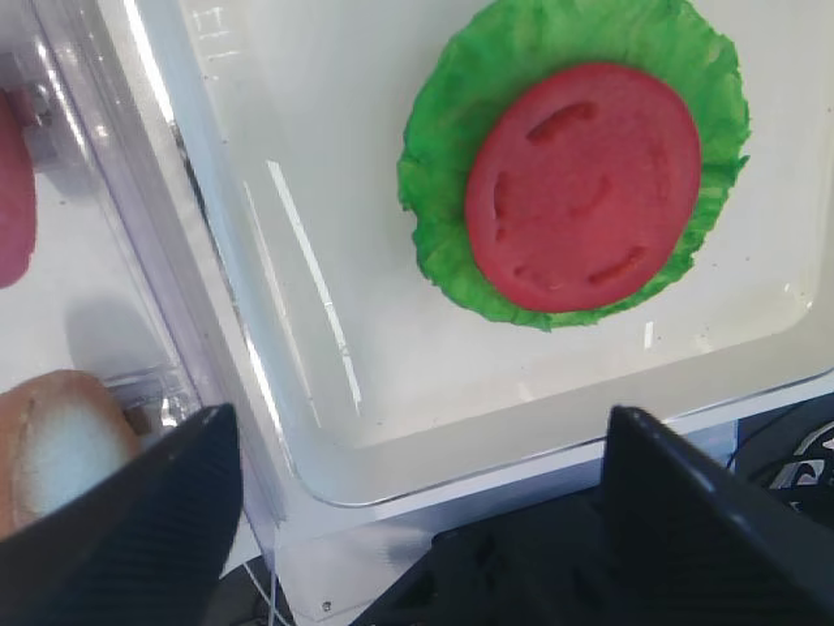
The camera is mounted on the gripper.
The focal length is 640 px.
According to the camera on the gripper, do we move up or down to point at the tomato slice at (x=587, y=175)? up
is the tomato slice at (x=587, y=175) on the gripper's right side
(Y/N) Y
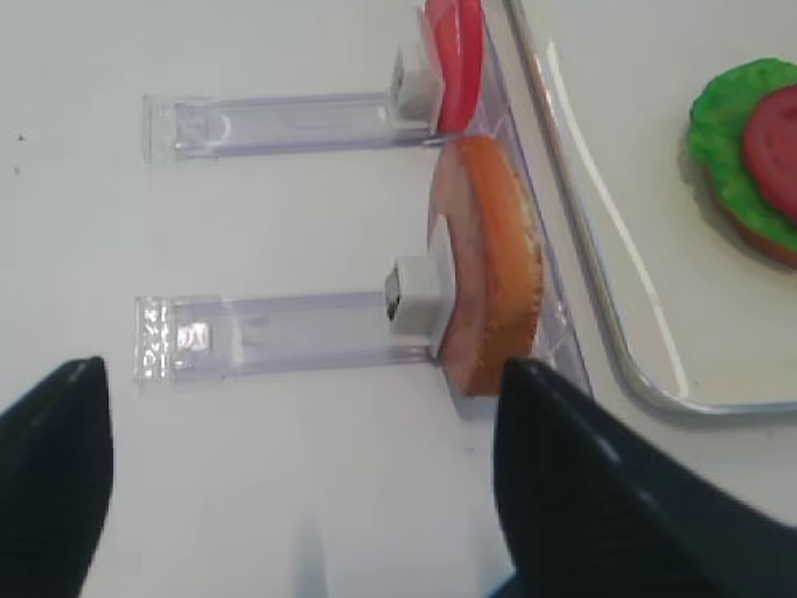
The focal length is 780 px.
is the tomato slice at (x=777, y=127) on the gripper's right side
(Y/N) Y
